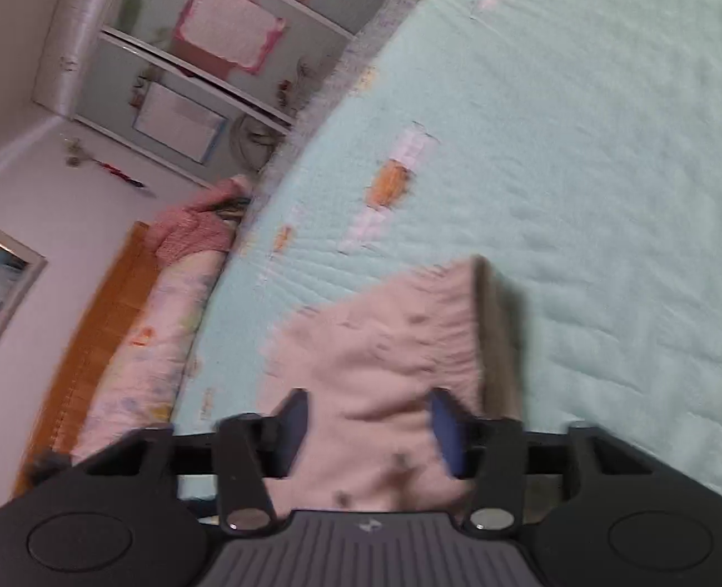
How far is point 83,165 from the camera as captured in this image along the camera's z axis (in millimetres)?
2211

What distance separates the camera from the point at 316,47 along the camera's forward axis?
6.917 feet

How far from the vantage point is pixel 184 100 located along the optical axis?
7.717 feet

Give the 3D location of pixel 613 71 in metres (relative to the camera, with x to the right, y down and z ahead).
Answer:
(0.126, -0.113, 0.157)

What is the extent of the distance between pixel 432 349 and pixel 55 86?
3367 mm

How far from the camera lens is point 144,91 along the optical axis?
2.277 metres

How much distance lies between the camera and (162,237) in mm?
1592

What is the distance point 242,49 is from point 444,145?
240.5cm

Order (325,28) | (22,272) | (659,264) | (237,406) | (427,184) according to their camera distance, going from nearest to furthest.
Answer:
(659,264), (427,184), (237,406), (22,272), (325,28)

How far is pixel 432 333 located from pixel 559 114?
137 millimetres

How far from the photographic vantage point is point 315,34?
2053mm

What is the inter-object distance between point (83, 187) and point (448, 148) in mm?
2660

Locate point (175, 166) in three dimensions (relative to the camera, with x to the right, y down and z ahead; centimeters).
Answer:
(-135.6, -93.0, 270.7)

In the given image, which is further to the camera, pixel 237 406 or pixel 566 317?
pixel 237 406

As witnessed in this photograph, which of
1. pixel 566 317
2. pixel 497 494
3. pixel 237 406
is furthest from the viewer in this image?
pixel 237 406

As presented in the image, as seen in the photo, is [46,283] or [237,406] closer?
[237,406]

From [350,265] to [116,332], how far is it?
170.3 cm

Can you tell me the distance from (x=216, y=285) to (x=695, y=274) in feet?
4.794

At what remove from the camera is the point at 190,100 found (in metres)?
2.350

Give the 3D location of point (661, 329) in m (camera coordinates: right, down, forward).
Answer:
(0.091, 0.011, 0.101)

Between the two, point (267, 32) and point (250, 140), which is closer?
point (267, 32)

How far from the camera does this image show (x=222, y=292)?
1146 mm

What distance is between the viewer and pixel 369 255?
1.067 ft
